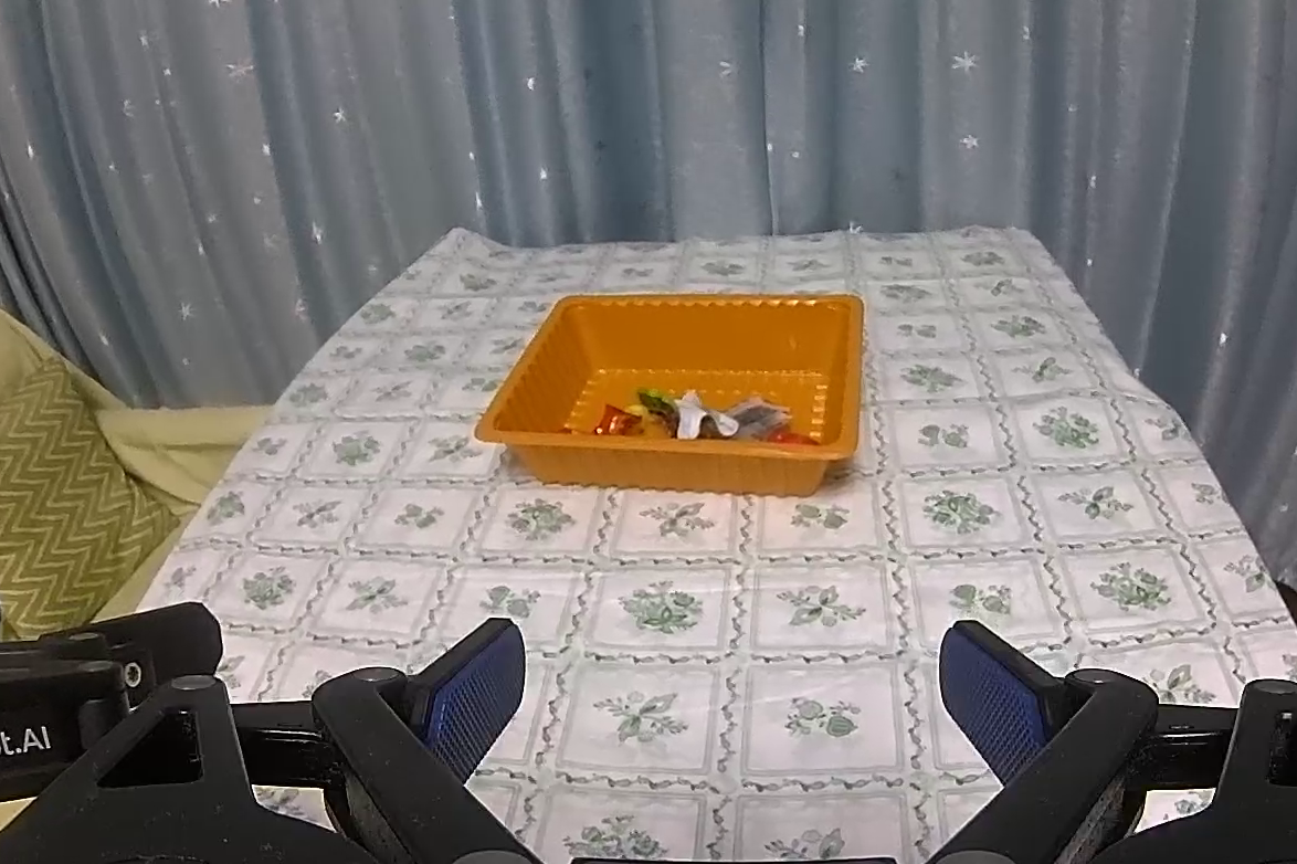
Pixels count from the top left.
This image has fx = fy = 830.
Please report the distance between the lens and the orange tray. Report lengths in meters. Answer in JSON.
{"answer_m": 0.696}

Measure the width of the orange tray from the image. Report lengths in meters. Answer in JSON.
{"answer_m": 0.276}

